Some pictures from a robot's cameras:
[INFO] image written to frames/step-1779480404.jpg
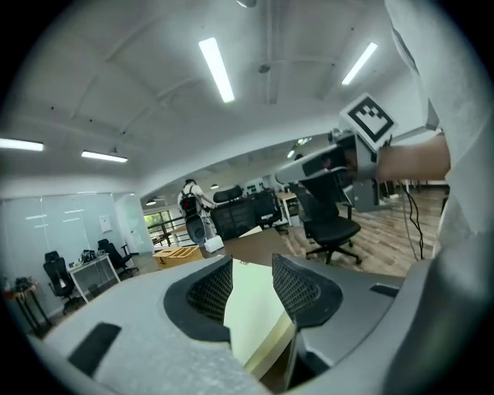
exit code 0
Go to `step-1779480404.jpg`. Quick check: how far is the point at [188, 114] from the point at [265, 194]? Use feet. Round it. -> approximately 10 feet
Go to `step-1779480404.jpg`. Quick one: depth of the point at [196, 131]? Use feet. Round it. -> approximately 10 feet
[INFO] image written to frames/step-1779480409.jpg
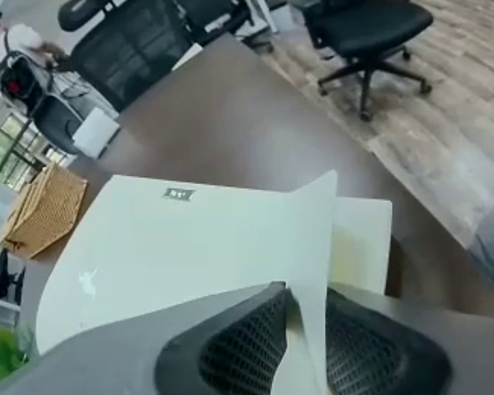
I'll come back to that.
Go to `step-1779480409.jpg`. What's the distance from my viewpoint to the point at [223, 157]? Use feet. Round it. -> approximately 1 foot
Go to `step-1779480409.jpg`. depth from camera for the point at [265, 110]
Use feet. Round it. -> approximately 1 foot
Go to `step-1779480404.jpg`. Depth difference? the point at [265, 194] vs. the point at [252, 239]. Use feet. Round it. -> approximately 7 feet
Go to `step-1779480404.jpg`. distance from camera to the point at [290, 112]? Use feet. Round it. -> approximately 9 feet
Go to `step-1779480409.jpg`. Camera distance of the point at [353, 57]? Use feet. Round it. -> approximately 3 feet
